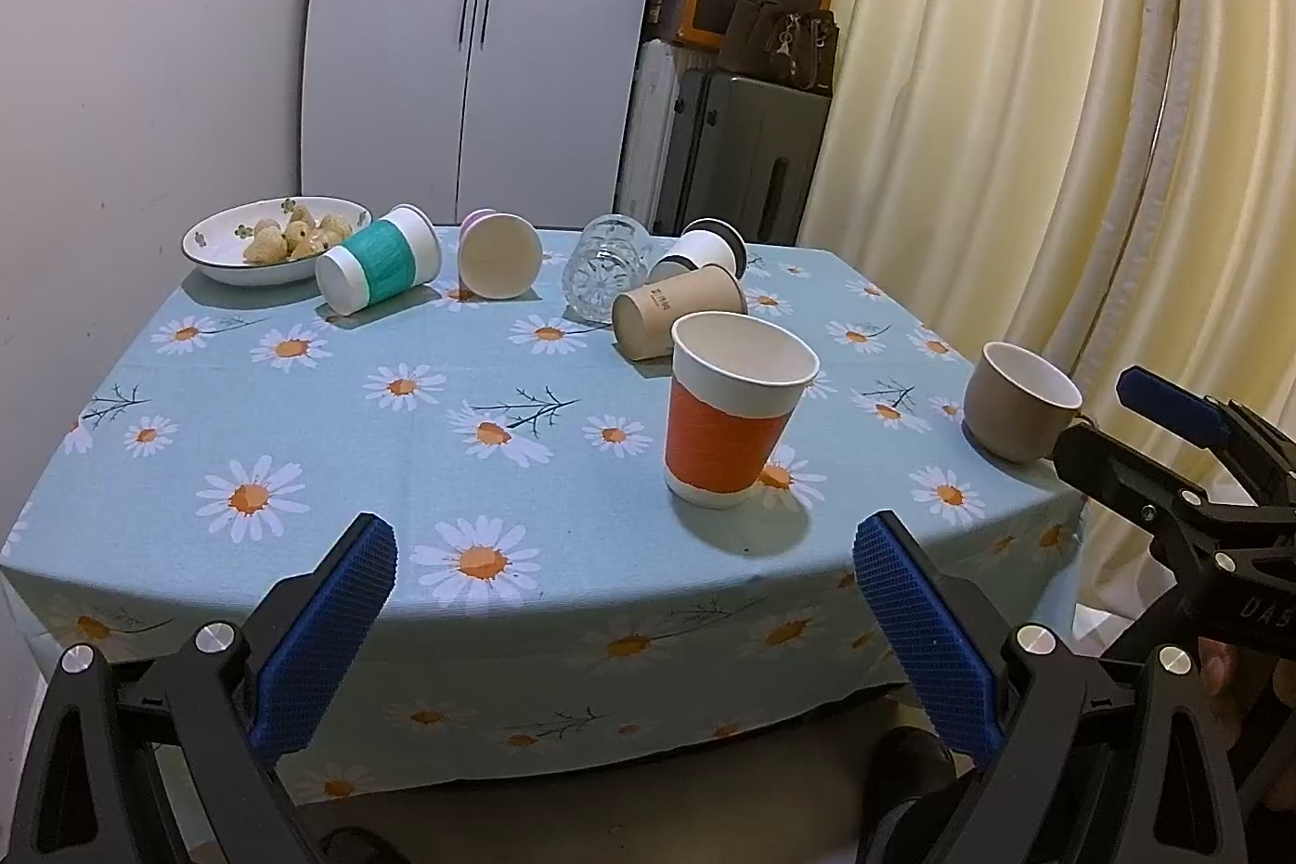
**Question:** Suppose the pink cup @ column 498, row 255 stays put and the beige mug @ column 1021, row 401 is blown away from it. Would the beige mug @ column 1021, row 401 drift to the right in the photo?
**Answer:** yes

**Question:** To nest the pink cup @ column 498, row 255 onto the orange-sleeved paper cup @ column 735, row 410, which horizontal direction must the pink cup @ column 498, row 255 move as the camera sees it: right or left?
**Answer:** right

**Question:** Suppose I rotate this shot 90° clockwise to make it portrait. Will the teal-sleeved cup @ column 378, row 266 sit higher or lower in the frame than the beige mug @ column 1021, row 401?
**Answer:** higher

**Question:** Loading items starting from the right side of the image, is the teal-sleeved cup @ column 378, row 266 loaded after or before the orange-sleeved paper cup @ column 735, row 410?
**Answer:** after

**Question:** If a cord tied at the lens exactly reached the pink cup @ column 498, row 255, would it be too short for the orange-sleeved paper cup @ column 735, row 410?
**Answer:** no

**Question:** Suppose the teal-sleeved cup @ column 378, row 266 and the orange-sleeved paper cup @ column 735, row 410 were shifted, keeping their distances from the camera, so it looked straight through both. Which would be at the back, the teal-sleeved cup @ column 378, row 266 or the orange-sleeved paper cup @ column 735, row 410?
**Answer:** the teal-sleeved cup

